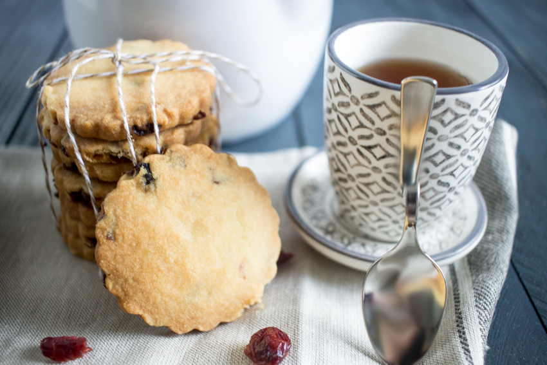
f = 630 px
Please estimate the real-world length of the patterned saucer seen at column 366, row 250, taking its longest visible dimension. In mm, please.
85 millimetres.
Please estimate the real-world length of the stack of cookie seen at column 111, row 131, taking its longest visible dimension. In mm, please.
74 millimetres.
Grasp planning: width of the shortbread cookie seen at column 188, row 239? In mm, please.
67 millimetres.
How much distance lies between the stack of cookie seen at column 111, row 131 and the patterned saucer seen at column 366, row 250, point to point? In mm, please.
114 millimetres.
